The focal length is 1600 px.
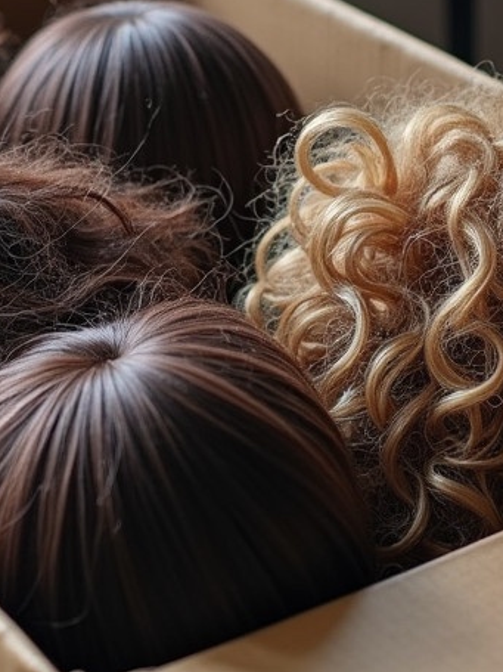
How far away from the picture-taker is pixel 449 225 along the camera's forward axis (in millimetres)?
594

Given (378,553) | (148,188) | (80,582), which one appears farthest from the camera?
(148,188)

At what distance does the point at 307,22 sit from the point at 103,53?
15cm

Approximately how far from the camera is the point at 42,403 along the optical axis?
49 centimetres

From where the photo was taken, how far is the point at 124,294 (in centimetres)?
61

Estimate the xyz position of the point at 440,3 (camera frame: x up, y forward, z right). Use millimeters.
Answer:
(414, 1998, 235)

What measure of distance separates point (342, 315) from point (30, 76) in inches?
9.7

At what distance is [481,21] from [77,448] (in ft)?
5.44

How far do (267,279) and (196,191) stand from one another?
116 millimetres

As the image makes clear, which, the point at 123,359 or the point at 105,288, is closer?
the point at 123,359

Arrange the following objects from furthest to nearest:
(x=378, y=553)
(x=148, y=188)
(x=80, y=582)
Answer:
1. (x=148, y=188)
2. (x=378, y=553)
3. (x=80, y=582)

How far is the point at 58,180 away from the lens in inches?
25.1

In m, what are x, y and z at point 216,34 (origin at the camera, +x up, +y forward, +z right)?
(0.15, 0.78, -0.02)

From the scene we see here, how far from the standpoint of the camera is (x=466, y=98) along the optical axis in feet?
2.40

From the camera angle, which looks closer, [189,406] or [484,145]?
[189,406]

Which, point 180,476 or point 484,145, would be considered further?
point 484,145

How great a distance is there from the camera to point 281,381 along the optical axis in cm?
52

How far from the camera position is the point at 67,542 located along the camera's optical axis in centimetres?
47

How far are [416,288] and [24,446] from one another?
0.61ft

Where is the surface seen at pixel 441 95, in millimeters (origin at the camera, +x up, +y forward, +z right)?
(113, 751, 89)

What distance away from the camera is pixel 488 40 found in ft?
6.75

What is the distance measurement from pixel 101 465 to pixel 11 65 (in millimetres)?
440

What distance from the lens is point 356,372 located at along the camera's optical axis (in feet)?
1.98
